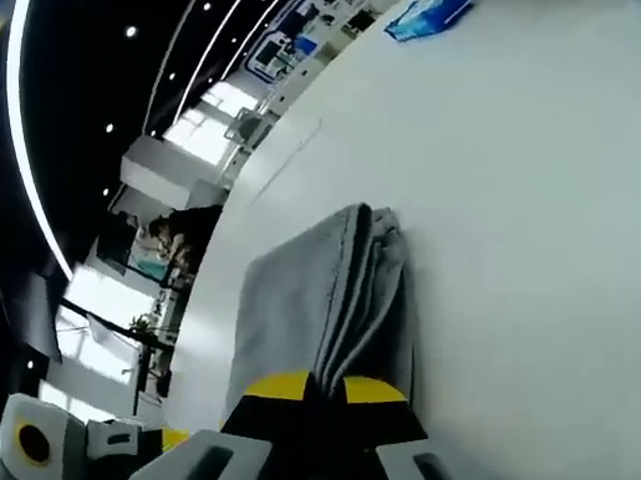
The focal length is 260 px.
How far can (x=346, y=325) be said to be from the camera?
0.392ft

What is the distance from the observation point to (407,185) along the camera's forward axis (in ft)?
0.631

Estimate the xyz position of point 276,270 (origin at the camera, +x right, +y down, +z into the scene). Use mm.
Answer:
(-34, 24, 201)

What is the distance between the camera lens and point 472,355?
97 millimetres

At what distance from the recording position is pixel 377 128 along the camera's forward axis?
280 millimetres

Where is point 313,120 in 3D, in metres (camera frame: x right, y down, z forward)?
(-0.017, -0.278, 0.563)

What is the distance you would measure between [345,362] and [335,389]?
1.4cm

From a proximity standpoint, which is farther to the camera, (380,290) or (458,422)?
(380,290)

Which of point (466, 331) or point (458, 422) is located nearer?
point (458, 422)

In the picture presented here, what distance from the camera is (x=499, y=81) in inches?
5.75

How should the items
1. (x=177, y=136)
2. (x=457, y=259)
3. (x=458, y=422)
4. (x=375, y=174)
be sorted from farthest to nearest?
(x=177, y=136) > (x=375, y=174) > (x=457, y=259) > (x=458, y=422)

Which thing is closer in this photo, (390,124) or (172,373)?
(390,124)

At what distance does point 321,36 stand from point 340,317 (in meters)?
3.202

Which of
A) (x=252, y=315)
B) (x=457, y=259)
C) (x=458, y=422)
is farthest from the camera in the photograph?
(x=252, y=315)

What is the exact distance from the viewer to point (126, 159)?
3.065 m

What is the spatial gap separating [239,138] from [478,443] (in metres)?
3.019

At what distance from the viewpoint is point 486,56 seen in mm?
169

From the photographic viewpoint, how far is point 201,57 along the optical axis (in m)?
3.793

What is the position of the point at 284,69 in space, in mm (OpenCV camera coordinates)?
(-761, -3643, 4692)

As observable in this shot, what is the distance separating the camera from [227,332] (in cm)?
37.0

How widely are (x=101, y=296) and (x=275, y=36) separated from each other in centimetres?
565.0

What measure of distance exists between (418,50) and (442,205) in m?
0.301

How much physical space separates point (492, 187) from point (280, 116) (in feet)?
9.304
